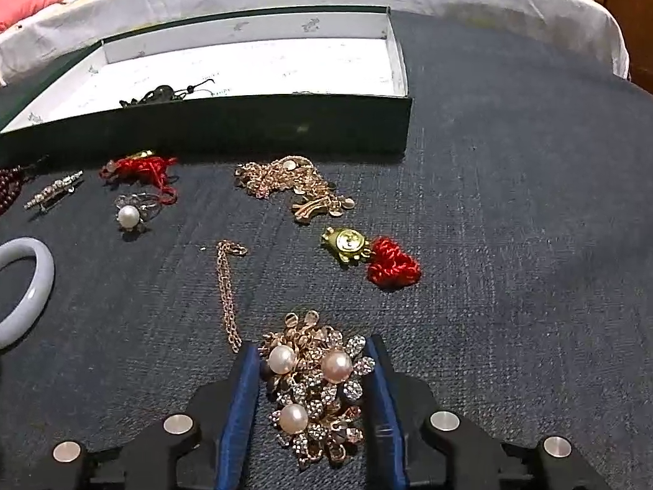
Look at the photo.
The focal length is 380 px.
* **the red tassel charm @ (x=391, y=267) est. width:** 0.8 in
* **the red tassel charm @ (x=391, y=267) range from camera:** 5.6 in
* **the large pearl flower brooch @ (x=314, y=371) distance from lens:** 4.6 in
